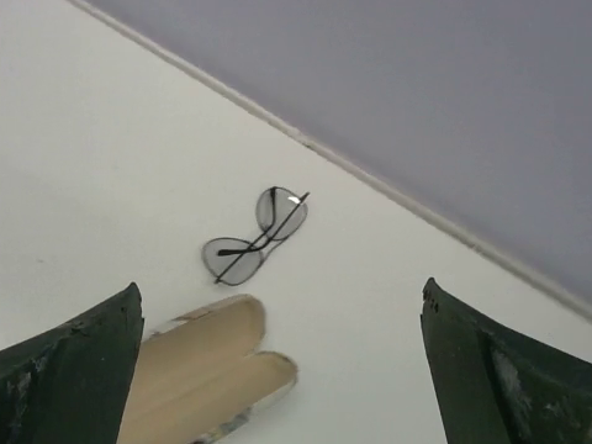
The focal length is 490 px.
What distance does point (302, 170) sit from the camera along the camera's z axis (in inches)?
21.53

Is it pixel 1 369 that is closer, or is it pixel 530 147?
pixel 1 369

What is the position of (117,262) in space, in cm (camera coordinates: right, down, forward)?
(-15.5, 3.5, 42.0)

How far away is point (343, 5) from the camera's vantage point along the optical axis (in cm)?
46.0

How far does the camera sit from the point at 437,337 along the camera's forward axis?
0.429 ft

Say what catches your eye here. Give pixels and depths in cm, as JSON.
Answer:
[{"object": "dark thin-framed sunglasses", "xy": [283, 215], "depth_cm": 50.4}]

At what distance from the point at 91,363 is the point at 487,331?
0.090 meters

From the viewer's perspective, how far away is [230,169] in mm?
511

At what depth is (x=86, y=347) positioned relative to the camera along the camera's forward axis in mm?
110

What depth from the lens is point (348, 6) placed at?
45.9cm

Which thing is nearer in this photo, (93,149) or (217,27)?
(93,149)

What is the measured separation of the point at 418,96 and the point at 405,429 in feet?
1.081

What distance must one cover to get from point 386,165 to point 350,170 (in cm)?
4.7

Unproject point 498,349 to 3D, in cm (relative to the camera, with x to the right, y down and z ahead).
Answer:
(4.0, 2.5, 9.3)

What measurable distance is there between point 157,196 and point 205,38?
0.666 ft

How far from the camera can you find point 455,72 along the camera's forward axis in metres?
0.467

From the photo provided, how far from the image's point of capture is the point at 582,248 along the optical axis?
0.579m

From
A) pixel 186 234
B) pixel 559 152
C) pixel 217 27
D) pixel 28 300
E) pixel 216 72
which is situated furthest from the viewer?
pixel 216 72
